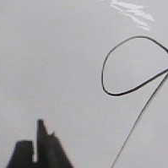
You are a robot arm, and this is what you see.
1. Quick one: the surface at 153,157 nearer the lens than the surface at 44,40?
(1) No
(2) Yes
2
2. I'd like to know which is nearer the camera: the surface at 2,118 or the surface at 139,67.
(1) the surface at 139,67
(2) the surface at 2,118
1
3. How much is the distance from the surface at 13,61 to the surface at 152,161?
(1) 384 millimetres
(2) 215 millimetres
2
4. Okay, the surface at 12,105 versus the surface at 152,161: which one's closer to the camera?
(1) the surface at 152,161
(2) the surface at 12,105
1
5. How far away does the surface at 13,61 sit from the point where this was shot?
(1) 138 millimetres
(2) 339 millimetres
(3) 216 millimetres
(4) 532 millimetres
4
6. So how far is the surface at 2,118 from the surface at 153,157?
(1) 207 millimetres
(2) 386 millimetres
1
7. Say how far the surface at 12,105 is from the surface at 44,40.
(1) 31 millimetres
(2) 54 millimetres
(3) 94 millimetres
3
